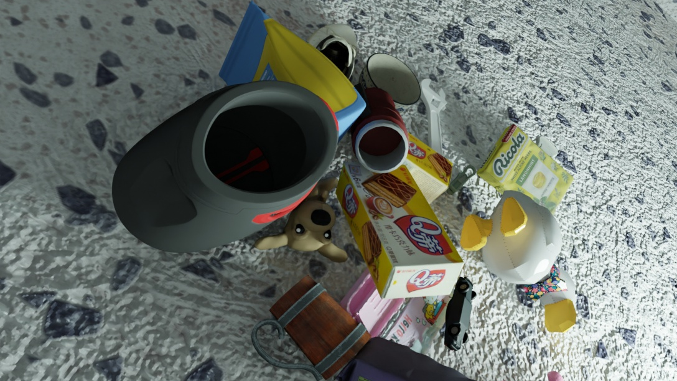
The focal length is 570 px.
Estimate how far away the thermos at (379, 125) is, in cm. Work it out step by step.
Opposite edges: (379, 88), (378, 173)
Physical size across the line of sight ~ 13.3 cm
Size in pixels = sqrt((379 - 378)**2 + (173 - 88)**2) = 85 px
Distance from the camera = focal length * physical size / size in pixels = 570 * 13.3 / 85 = 89.2 cm
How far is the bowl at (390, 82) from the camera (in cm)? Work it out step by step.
Opposite edges: (364, 65), (421, 93)
Physical size across the line of sight ~ 11.5 cm
Size in pixels = sqrt((421 - 364)**2 + (93 - 65)**2) = 64 px
Distance from the camera = focal length * physical size / size in pixels = 570 * 11.5 / 64 = 102.4 cm
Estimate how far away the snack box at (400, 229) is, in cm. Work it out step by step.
Opposite edges: (352, 161), (415, 296)
Physical size across the line of sight ~ 21.4 cm
Size in pixels = sqrt((415 - 352)**2 + (296 - 161)**2) = 149 px
Distance from the camera = focal length * physical size / size in pixels = 570 * 21.4 / 149 = 81.9 cm
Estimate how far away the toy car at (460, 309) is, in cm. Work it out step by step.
Opposite edges: (465, 277), (452, 350)
Physical size across the line of sight ~ 11.3 cm
Size in pixels = sqrt((465 - 452)**2 + (350 - 277)**2) = 74 px
Distance from the camera = focal length * physical size / size in pixels = 570 * 11.3 / 74 = 87.0 cm
